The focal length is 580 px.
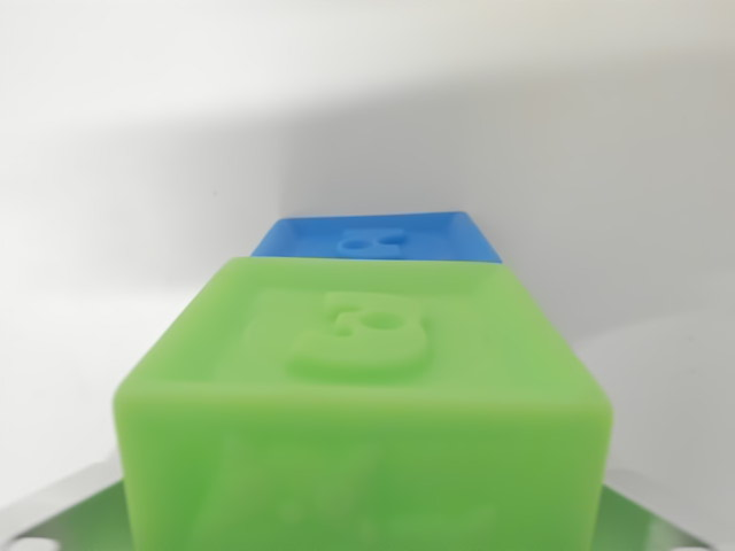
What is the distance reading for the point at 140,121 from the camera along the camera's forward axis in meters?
0.15

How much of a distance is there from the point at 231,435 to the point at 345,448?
1.4 cm

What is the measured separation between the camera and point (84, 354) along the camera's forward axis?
17.5 centimetres

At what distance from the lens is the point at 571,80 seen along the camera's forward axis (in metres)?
0.15

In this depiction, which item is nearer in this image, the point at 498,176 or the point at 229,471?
the point at 229,471

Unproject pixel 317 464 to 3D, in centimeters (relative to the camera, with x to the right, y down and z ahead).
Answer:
(-0.7, 2.3, 7.2)

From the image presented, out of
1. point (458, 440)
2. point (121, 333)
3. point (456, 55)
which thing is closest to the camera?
point (458, 440)

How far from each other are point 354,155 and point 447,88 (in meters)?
0.03

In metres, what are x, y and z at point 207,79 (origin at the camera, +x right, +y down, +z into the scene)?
(-0.044, -0.051, 0.152)

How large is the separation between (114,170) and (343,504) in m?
0.12

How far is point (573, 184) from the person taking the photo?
159mm

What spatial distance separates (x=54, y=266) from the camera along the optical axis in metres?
0.17

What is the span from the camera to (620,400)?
0.18 metres

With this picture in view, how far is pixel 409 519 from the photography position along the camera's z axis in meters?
0.07

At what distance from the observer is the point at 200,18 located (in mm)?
148

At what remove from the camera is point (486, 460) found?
72mm

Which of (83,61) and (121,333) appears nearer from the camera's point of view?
(83,61)

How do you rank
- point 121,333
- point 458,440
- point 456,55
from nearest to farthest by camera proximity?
point 458,440, point 456,55, point 121,333

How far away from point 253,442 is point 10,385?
14.5 centimetres

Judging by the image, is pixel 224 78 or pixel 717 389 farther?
pixel 717 389

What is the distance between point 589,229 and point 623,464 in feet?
0.26

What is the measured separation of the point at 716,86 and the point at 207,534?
15.7 cm

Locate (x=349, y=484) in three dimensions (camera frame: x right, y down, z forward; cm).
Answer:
(-0.3, 2.6, 7.3)
